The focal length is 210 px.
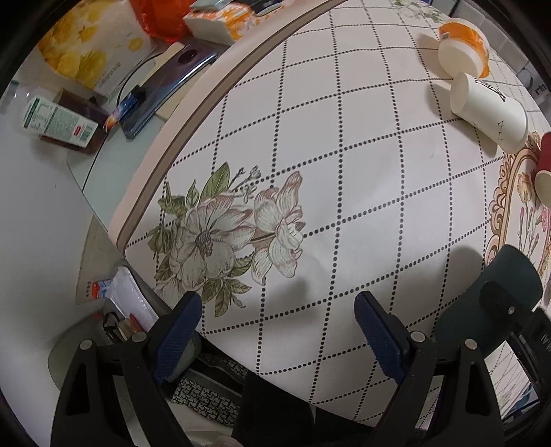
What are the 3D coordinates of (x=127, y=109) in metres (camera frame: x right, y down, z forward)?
(-0.202, -0.168, 0.196)

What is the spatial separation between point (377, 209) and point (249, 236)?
112 mm

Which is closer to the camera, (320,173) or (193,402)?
(320,173)

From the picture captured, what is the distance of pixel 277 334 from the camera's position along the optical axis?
176 millimetres

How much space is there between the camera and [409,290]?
160 mm

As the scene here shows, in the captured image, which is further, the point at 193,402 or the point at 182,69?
the point at 193,402

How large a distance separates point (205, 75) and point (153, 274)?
23.2cm

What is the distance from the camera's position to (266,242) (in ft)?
0.584

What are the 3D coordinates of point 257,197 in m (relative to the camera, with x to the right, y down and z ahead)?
(-0.017, -0.031, 0.178)

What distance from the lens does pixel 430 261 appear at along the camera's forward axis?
157 mm

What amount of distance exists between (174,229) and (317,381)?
206 millimetres

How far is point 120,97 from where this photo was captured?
0.720 ft

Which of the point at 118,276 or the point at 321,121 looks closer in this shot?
the point at 321,121

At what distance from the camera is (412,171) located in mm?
160

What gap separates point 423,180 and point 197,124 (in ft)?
0.754

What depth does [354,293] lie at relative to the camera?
6.58 inches

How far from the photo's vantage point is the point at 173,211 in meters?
0.191

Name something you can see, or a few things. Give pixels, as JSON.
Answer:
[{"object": "orange tub", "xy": [465, 45]}, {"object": "white paper cup", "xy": [489, 110]}]
